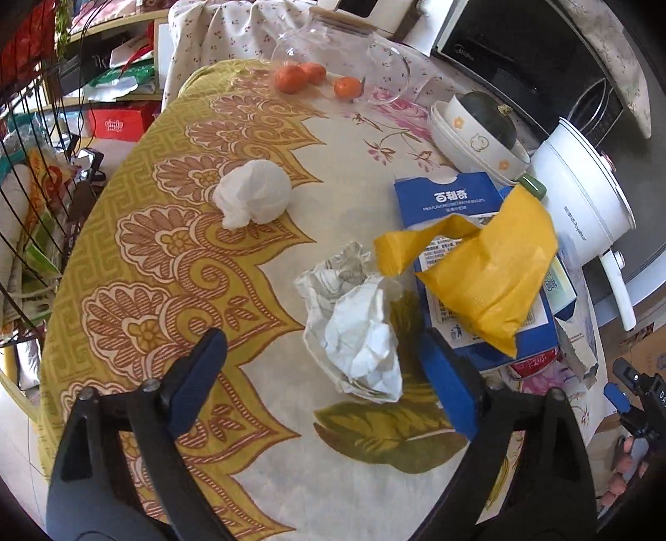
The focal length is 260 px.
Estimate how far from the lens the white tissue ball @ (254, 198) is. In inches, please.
5.5 in
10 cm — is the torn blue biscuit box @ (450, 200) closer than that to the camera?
no
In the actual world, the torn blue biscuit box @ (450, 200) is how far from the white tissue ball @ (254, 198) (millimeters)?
146 mm
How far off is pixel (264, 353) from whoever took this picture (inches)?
5.0 in
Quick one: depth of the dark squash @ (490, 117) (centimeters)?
23.3 cm
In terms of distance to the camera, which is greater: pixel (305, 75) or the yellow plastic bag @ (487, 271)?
pixel (305, 75)
